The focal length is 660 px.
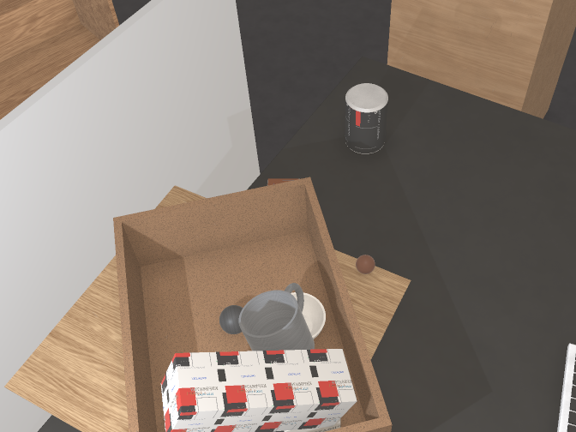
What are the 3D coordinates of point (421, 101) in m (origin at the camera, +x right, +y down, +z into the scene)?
(0.260, -0.223, 1.279)

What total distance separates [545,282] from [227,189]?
0.995m

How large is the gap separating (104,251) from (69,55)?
756 millimetres

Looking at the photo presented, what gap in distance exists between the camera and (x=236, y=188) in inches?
72.87

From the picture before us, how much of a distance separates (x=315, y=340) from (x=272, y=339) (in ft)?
0.488

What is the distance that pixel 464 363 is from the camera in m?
0.935

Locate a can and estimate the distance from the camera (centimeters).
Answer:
(366, 117), 112.6 centimeters

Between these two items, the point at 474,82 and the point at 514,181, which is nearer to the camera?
the point at 514,181

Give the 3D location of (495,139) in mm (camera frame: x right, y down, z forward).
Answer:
(383, -141, 1204)

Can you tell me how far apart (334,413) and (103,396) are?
1.142 ft

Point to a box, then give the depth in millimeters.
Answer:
(256, 391), 739 millimeters

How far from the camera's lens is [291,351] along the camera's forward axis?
78.9 cm

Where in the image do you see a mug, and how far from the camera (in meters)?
(273, 318), 0.922 meters

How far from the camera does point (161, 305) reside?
1.021 m

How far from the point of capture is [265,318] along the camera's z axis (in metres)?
0.916

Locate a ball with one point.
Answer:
(365,264)

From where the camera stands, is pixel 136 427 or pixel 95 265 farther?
pixel 95 265

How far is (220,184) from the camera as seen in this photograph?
1.768m

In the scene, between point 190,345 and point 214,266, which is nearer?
point 190,345

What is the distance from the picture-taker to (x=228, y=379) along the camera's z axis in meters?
0.737

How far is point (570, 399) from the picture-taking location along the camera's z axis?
87.7 cm
